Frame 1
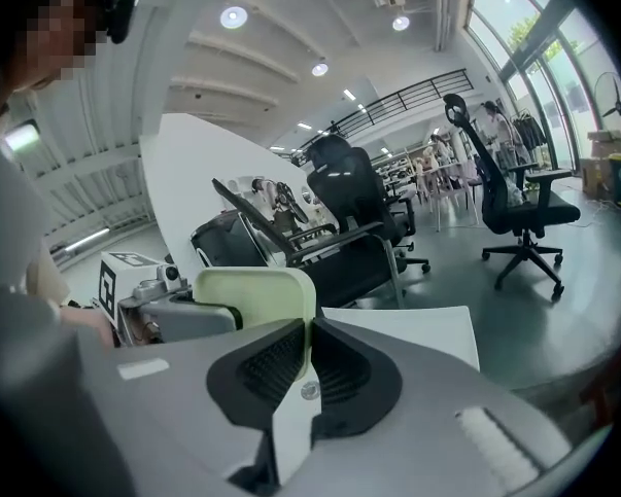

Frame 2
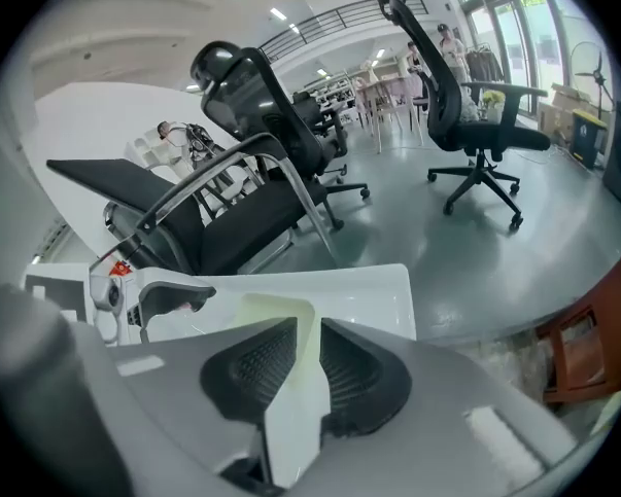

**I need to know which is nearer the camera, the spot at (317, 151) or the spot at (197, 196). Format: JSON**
{"estimate": "spot at (317, 151)"}

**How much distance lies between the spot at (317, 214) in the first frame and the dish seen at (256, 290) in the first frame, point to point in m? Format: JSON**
{"estimate_m": 3.94}

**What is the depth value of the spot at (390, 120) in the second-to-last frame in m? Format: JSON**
{"estimate_m": 3.67}

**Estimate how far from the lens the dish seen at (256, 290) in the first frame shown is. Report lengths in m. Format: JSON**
{"estimate_m": 0.13}

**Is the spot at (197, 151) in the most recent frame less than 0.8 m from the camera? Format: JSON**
{"estimate": false}

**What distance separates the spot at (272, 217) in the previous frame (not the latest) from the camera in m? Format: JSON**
{"estimate_m": 2.56}

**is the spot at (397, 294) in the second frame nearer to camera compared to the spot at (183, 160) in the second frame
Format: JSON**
{"estimate": true}

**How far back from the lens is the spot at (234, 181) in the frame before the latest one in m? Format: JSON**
{"estimate_m": 2.51}

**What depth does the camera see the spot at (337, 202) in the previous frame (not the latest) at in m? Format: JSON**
{"estimate_m": 0.98}

